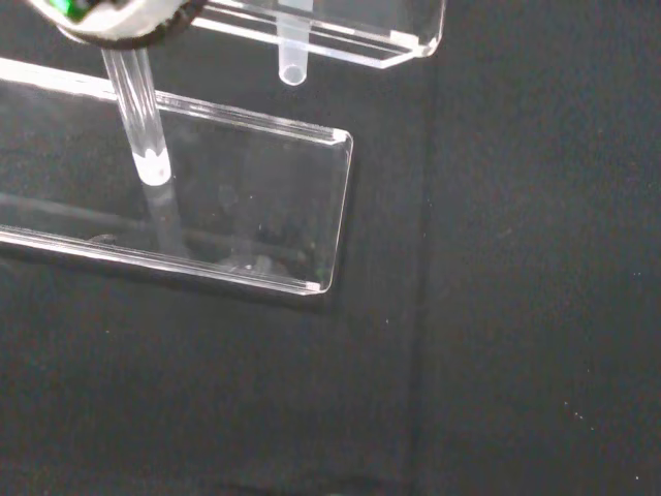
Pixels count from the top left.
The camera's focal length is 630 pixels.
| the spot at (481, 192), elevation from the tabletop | 0 mm |
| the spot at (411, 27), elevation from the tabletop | 186 mm |
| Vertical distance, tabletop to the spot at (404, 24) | 186 mm |
